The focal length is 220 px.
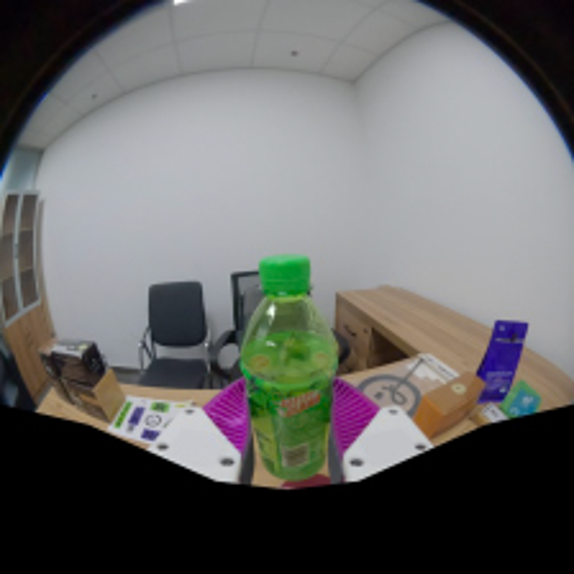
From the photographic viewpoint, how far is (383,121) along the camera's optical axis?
1.18 metres

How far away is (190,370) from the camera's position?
44.23 inches

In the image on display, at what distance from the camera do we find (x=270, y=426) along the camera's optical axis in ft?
0.34

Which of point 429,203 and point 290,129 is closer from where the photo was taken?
point 429,203

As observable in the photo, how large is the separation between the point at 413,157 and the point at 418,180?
6.21 inches

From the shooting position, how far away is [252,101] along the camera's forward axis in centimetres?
127.6

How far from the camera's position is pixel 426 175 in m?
0.95

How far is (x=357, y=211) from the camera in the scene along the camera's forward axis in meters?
1.64

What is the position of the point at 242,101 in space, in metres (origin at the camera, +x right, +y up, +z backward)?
(-0.361, 1.441, -1.260)

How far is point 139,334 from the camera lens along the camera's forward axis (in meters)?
1.49

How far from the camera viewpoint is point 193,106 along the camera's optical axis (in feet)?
3.89

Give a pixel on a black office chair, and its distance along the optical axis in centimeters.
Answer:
[175, 329], 118.7 centimeters

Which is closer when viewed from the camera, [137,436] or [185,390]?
[137,436]

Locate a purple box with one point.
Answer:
[503, 360]

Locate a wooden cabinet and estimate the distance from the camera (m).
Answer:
[411,326], 0.746 m

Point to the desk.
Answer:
(185, 395)

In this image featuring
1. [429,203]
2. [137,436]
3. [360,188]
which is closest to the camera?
[137,436]

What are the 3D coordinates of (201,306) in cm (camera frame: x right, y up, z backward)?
(-50.0, -11.7, -121.5)

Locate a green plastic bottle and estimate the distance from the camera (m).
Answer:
[288,360], 0.096 m

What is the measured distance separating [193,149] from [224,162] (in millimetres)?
271

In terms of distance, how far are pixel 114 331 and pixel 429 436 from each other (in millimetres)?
2089

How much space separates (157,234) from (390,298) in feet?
5.15
